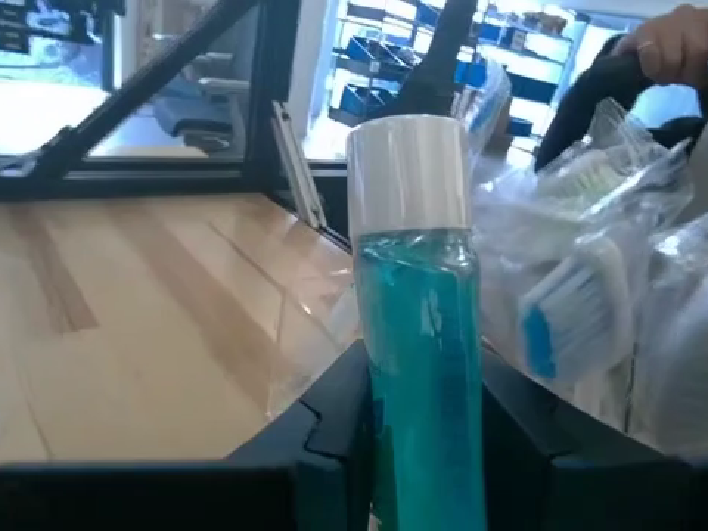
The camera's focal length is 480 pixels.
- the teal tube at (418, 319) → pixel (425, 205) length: 0.020 metres.
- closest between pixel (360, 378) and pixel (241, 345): Pixel (360, 378).
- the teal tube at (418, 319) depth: 0.081 metres.
